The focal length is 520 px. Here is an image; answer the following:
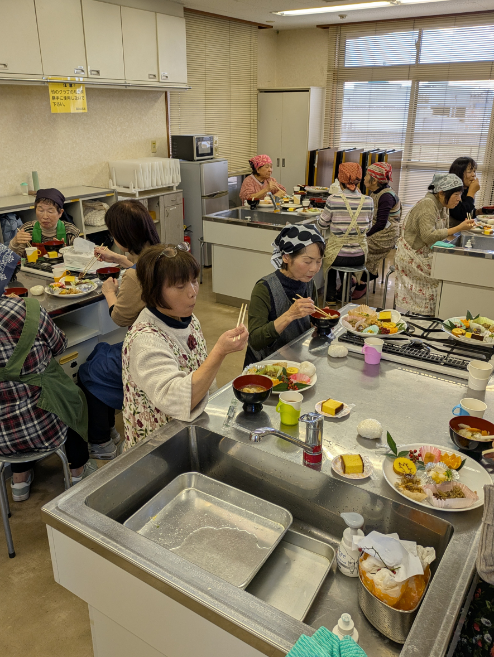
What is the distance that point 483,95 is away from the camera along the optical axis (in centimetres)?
687

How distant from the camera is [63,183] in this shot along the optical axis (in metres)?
5.36

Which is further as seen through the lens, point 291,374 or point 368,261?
point 368,261

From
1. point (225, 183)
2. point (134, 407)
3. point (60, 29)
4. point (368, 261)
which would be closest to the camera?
point (134, 407)

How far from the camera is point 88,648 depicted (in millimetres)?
1972

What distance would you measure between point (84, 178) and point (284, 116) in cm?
352

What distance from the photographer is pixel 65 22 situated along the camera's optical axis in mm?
4494

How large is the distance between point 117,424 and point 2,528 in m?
0.98

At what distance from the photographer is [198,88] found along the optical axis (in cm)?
683

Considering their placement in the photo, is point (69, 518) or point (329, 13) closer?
point (69, 518)

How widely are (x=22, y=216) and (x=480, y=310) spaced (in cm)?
402

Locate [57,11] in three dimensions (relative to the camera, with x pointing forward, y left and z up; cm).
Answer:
(441, 163, 273)

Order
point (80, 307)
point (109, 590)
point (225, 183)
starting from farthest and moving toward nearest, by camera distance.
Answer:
point (225, 183) → point (80, 307) → point (109, 590)

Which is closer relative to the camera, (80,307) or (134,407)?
(134,407)

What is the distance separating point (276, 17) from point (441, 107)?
2569 millimetres

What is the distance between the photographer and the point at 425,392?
6.50 feet

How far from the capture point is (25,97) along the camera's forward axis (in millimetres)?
4803

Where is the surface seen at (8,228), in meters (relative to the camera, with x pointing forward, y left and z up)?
(4.37, 2.03, 0.85)

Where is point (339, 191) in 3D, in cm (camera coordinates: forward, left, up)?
(464, -83, 123)

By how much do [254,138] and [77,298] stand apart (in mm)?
5992

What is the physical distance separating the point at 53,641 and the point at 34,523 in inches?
26.2

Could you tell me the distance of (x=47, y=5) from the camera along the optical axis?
14.2ft

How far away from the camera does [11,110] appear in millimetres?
4718
